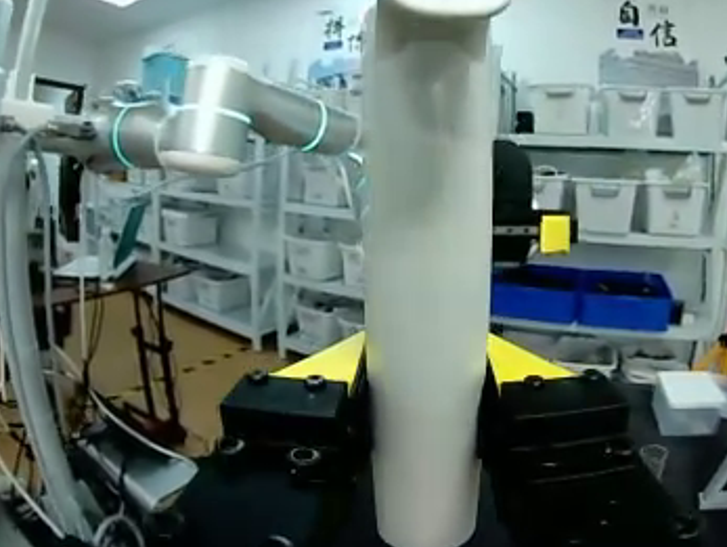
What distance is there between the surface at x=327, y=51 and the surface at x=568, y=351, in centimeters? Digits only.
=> 248.5
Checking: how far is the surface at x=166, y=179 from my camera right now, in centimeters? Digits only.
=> 313.0
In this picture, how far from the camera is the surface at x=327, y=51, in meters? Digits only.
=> 2.820
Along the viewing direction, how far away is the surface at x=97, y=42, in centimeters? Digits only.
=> 434.8
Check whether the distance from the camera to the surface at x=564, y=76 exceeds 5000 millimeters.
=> No
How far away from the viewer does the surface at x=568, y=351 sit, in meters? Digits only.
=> 2.108
